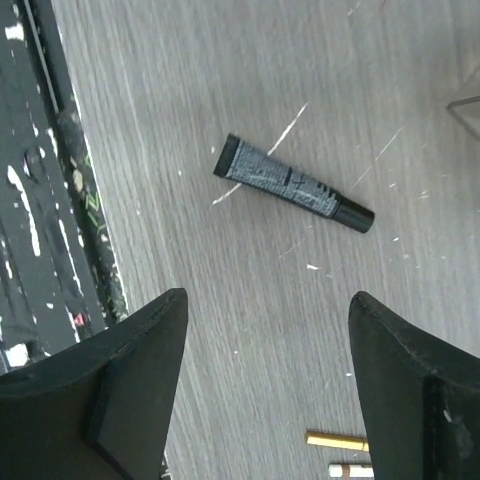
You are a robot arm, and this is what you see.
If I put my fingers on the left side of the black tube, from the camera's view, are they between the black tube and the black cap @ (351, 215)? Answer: no
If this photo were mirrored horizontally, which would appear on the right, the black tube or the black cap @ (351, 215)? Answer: the black tube
